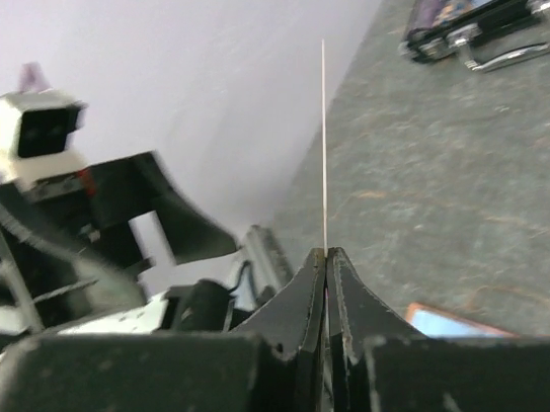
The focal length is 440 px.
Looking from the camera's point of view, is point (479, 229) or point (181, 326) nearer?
point (479, 229)

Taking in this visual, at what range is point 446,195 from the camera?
38.5 centimetres

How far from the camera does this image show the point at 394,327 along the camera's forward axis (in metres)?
0.08

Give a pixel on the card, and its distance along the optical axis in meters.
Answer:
(324, 144), 0.687 meters

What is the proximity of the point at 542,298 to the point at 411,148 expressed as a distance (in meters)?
0.24

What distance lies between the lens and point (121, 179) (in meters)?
0.38

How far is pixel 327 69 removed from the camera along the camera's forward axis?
30.35 inches

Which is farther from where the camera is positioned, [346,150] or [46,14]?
[46,14]

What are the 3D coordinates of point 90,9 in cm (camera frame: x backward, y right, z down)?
(-67.9, -26.7, -28.9)

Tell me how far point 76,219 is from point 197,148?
438 mm

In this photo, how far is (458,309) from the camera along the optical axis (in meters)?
0.33

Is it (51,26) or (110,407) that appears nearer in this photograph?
(110,407)

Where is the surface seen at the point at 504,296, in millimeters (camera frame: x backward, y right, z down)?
(-291, 163, 64)

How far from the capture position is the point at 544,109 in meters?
0.32

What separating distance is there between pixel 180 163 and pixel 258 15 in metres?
0.28

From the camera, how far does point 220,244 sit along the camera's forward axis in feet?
1.16

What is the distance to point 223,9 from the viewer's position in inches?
27.96

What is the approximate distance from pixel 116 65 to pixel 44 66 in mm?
100
